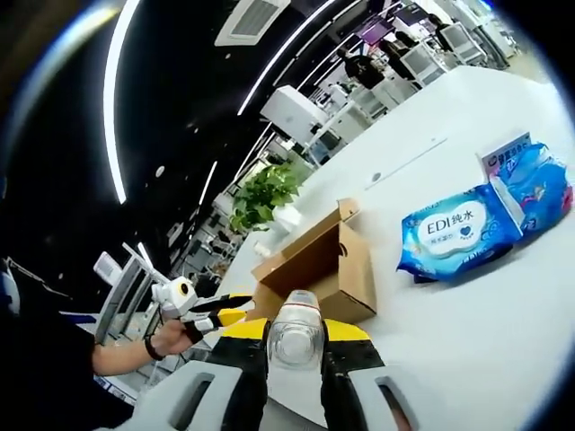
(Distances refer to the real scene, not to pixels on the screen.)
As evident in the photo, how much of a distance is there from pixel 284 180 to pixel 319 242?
0.462 metres

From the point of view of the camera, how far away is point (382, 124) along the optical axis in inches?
29.91

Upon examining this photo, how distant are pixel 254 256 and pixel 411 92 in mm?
2949

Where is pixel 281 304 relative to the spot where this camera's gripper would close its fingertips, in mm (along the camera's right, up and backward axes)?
(-49, -147, -370)

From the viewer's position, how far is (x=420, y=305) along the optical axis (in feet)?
0.656

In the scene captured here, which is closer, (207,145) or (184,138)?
(184,138)

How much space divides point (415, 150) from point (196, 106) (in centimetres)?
332.0

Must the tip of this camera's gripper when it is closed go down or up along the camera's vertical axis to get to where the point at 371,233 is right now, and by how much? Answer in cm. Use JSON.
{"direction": "up", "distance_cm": 5.0}

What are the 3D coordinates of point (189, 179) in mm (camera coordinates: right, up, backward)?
(-2582, 1281, -3990)

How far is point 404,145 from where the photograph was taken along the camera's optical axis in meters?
0.474

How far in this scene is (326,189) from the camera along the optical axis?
83.8cm

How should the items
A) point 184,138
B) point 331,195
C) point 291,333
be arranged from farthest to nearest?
1. point 184,138
2. point 331,195
3. point 291,333

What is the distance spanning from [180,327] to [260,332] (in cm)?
31.1

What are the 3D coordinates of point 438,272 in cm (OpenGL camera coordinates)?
(17.5, -5.0, -18.0)

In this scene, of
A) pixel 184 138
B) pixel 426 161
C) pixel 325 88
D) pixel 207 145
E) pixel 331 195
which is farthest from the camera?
pixel 325 88

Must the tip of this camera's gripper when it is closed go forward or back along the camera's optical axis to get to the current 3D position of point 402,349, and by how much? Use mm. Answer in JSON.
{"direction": "forward", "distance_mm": 51}

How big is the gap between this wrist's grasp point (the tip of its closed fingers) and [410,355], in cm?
16.5

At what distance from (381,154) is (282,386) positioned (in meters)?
0.721

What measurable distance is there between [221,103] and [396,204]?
3.870m

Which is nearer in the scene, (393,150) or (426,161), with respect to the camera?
(426,161)

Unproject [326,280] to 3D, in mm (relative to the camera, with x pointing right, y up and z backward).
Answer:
(71, -111, -416)

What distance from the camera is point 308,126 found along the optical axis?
5015 mm

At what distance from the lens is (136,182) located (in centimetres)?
220.9

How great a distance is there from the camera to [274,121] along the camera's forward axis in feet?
16.984

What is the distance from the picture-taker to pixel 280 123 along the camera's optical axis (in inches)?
203.81

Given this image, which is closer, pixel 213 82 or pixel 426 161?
pixel 426 161

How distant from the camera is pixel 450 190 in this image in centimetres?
25.1
